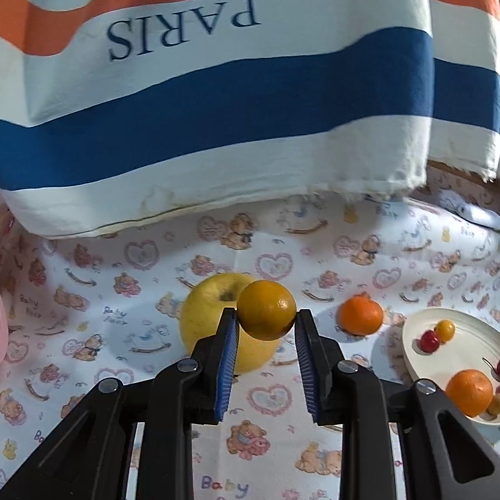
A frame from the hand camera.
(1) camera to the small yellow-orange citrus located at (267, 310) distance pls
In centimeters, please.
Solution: 11.2 cm.
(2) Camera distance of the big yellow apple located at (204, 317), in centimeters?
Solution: 18.0 cm.
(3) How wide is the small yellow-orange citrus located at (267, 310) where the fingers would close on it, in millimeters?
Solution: 27 mm.
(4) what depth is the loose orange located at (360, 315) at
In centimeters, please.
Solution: 25.5 cm.
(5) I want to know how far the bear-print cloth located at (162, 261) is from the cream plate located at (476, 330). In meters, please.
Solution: 0.403 m.
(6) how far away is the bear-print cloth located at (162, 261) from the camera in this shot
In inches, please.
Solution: 9.6 in.
